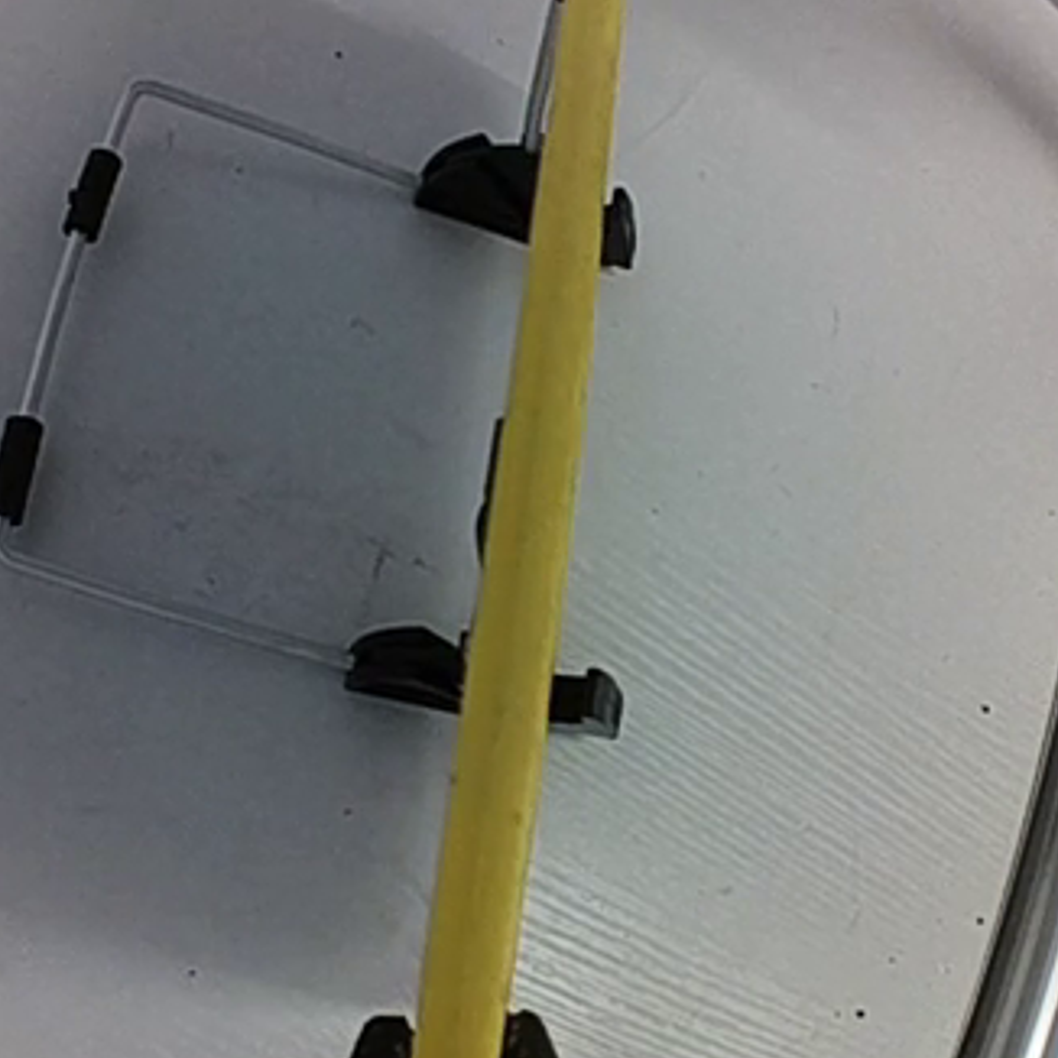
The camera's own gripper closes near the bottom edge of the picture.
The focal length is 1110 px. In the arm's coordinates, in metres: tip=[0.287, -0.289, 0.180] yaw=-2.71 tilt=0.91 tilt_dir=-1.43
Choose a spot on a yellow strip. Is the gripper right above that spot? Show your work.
Yellow strip: pixel (472, 949)
Where the gripper would land: (212, 977)
Error right in the picture ≈ -0.011 m (as if seen from straight overhead; perspective puts the point's pixel right of the landing spot)
Error up in the picture ≈ 0.009 m
Picture right, in the arm's axes = (cos(yaw), sin(yaw)) = (cos(-2.71), sin(-2.71)) = (-0.908, -0.418)
Picture up, in the arm's axes = (-sin(yaw), cos(yaw)) = (0.418, -0.908)
Move = error right * picture right + error up * picture up = -0.011 * (-0.908, -0.418) + 0.009 * (0.418, -0.908) = (0.014, -0.004) m
New position = tip + move = (0.287, -0.289) + (0.014, -0.004) = (0.301, -0.293) m
Length of the move = sqrt(0.014^2 + (-0.004)^2) = 0.015 m
Lined up (within 0.02 m)? 0.015 < 0.02, so yes
